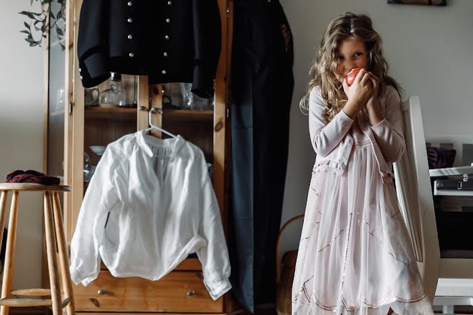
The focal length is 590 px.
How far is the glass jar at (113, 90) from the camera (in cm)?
254.9
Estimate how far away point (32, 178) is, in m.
2.121
